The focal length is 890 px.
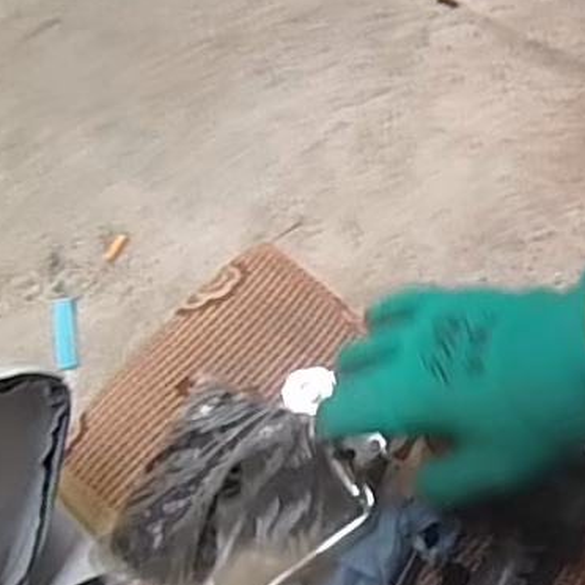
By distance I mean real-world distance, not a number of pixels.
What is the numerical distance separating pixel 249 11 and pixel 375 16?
16.3cm

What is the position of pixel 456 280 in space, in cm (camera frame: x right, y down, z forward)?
(19.3, -1.4, 104.5)

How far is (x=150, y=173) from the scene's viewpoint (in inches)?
43.00

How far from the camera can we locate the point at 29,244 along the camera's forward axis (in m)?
1.057

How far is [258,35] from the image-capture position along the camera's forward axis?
1150mm

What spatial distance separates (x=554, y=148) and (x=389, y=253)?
0.822 ft

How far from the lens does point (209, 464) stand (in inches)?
20.27

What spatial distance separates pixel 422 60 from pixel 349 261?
28.9 centimetres

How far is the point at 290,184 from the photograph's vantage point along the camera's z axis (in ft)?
3.568

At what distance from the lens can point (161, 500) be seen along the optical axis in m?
0.515

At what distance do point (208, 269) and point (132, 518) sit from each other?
1.805ft

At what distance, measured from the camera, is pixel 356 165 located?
109.5 centimetres

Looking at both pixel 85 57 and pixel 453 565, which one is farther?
pixel 85 57

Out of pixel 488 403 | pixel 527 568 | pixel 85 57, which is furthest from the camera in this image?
pixel 85 57

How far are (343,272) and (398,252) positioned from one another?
7.1 centimetres

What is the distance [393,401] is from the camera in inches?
16.85

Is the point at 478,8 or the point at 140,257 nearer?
the point at 140,257

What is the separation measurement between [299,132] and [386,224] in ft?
0.526

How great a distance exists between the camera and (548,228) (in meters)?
1.071

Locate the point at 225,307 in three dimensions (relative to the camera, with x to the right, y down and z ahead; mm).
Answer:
(-44, 10, 590)

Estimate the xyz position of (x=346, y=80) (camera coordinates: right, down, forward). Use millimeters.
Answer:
(69, -266, 1129)

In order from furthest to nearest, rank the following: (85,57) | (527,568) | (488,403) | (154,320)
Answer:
(85,57), (154,320), (527,568), (488,403)
